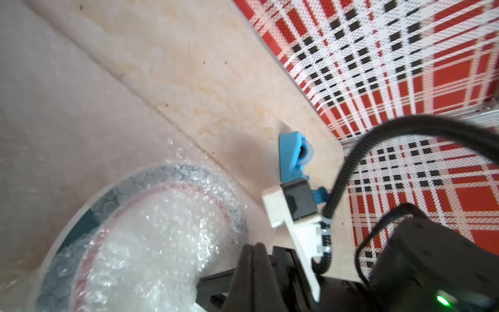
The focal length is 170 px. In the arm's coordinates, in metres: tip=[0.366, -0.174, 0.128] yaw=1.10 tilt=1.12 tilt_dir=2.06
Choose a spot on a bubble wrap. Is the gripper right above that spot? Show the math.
Bubble wrap: pixel (170, 235)
Where the gripper would land: (160, 241)
Offset right in the picture ≈ 0.009 m
Offset up in the picture ≈ 0.004 m
Picture right, in the arm's axes = (cos(yaw), sin(yaw)) = (cos(1.10), sin(1.10)) = (0.454, 0.891)
Picture up, in the arm's axes = (-sin(yaw), cos(yaw)) = (-0.891, 0.454)
Move = offset right · picture right + offset up · picture up = 0.009 · (0.454, 0.891) + 0.004 · (-0.891, 0.454) = (0.001, 0.010) m
Target = tip + move = (0.366, -0.174) + (0.001, 0.010) = (0.367, -0.164) m
Length of the move = √(0.001² + 0.010²) = 0.010 m
Lined up (within 0.02 m)? 0.010 < 0.02, so yes
